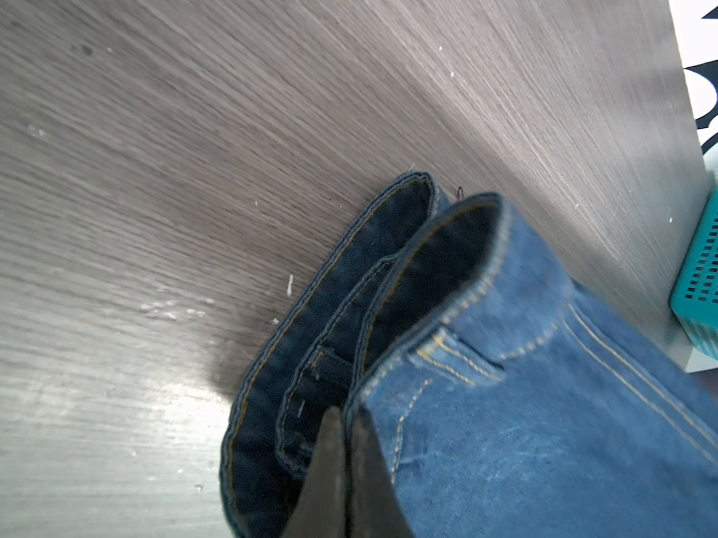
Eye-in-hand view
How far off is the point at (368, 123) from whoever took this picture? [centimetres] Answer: Around 15.1 cm
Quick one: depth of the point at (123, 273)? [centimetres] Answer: Around 10.7 cm
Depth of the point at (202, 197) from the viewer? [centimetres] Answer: Around 11.7 cm
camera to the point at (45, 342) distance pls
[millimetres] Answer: Around 99 mm
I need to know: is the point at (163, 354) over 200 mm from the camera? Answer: No
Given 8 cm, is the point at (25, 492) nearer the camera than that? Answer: No
